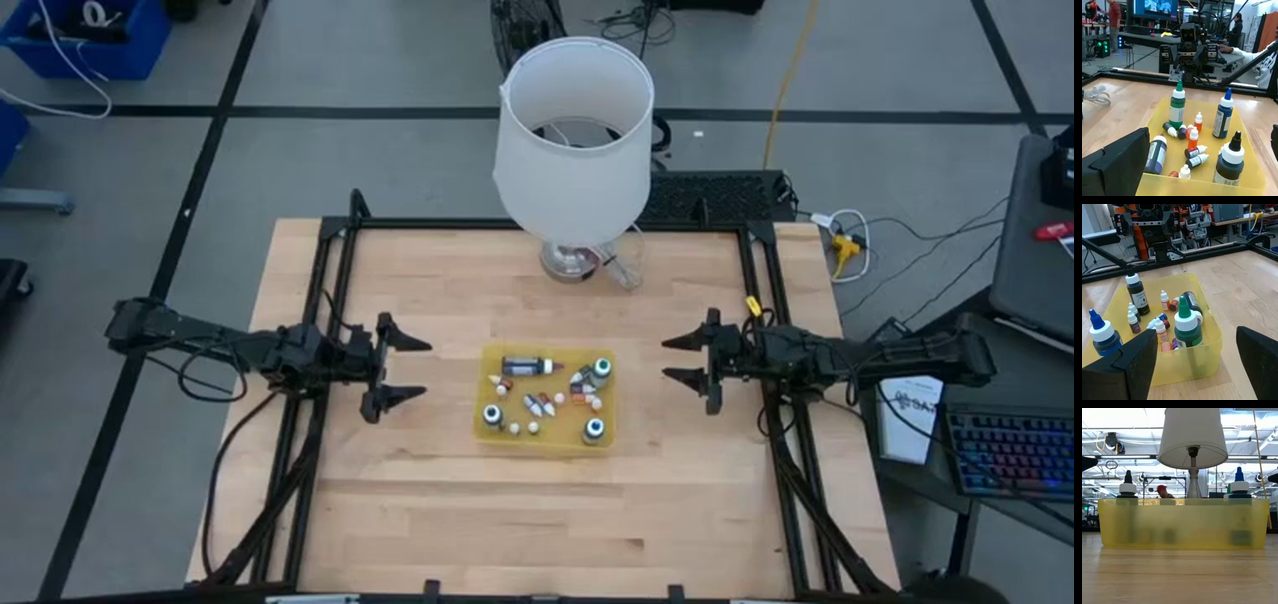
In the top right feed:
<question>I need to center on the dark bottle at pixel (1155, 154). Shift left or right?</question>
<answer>left</answer>
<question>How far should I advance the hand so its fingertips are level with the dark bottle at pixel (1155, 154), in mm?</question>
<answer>140</answer>
